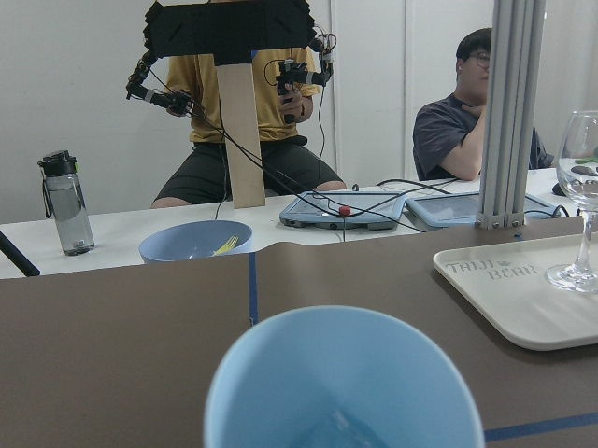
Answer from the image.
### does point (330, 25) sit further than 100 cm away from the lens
Yes.

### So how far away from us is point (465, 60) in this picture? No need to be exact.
151 cm.

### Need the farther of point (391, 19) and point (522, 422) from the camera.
Point (391, 19).

